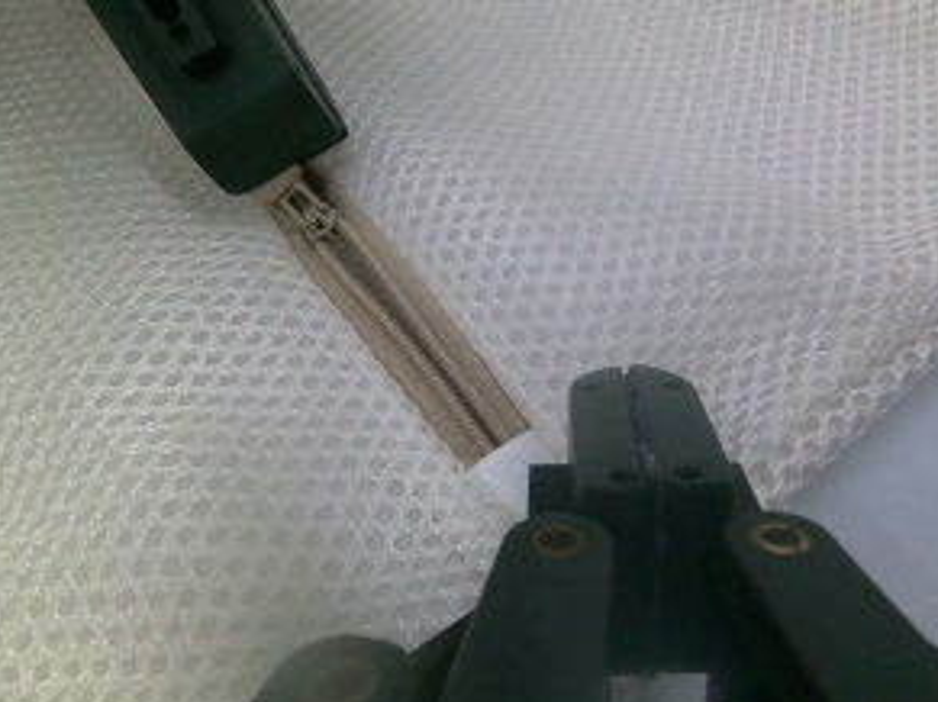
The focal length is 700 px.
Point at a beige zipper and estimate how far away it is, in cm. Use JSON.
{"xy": [372, 284], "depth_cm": 11.4}
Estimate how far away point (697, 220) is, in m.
0.123
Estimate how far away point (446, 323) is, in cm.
10.9
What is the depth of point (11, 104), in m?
0.147
